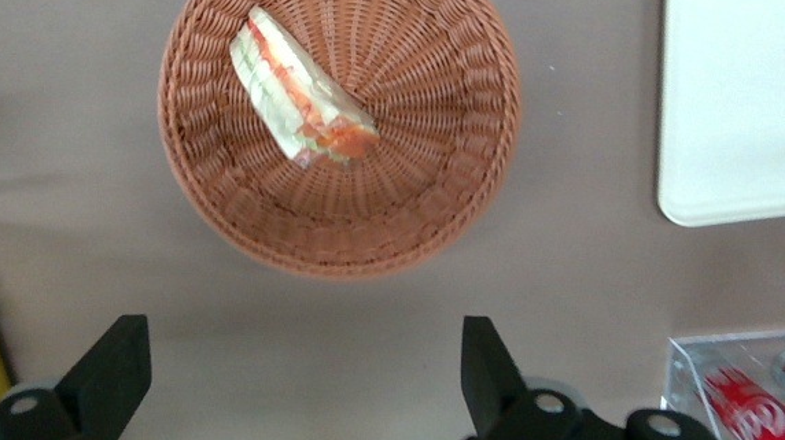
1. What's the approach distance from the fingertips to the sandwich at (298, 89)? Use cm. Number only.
23.7
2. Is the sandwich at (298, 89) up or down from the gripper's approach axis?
up
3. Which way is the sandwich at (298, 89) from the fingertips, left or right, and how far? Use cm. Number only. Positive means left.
+2.4
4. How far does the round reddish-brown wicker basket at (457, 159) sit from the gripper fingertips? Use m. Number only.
0.334
